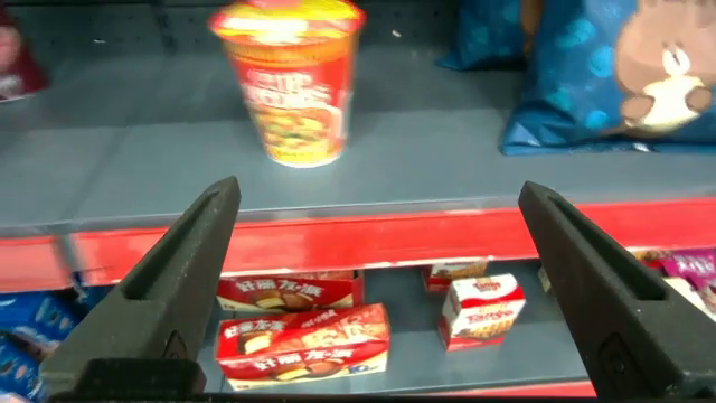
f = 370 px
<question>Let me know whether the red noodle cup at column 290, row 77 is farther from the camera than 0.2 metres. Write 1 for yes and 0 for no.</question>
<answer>1</answer>
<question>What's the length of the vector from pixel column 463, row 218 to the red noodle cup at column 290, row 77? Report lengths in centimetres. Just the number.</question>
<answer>15.7</answer>
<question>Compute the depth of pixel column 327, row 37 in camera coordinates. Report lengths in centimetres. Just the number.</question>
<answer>24.0</answer>
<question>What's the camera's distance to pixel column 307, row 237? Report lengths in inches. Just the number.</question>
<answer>10.6</answer>
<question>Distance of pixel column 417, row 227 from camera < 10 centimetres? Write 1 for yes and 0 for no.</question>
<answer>0</answer>
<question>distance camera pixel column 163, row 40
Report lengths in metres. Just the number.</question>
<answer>0.456</answer>
